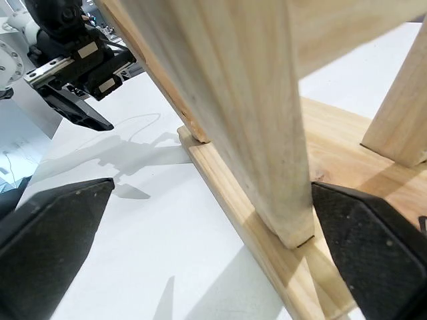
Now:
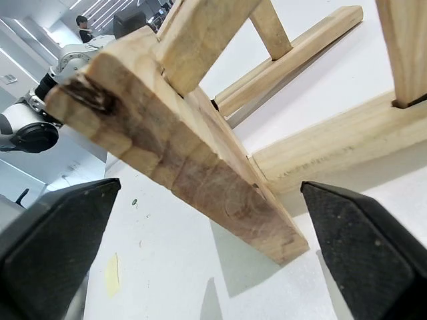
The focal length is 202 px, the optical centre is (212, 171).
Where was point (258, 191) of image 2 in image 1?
moved
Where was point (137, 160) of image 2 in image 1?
moved
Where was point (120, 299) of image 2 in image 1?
out of view
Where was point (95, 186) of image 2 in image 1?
on the gripper
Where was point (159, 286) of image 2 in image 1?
out of view
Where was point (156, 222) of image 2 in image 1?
hidden
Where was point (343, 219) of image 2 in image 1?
on the gripper
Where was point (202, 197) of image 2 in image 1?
moved
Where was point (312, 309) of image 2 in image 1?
out of view
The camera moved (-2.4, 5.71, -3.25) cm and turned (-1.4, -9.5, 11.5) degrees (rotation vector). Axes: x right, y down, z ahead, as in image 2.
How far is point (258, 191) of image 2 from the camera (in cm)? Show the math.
In image 1: it moved, so can't triangulate
Depth ~ 8.7 cm
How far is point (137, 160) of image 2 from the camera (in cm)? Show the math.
In image 1: it moved, so can't triangulate
Depth ~ 7.0 cm
